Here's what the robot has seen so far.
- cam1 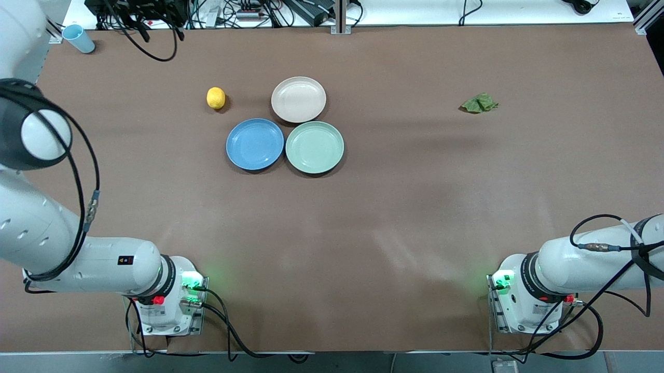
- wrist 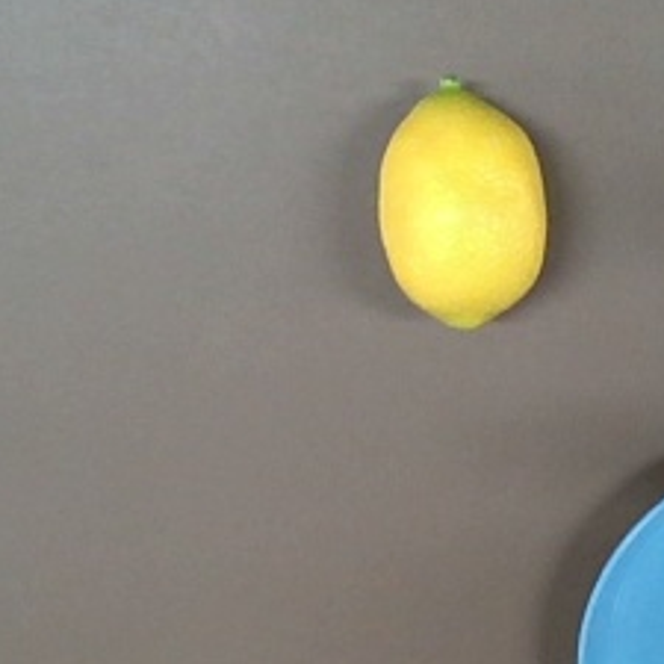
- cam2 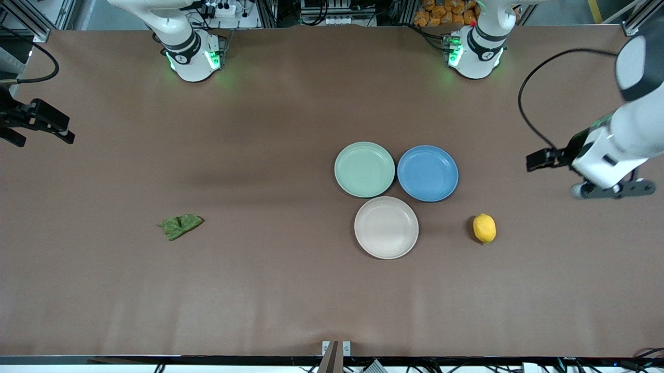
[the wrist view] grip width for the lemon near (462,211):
6.1 cm
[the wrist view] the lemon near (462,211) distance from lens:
41.5 cm
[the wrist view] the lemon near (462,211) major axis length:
9.2 cm
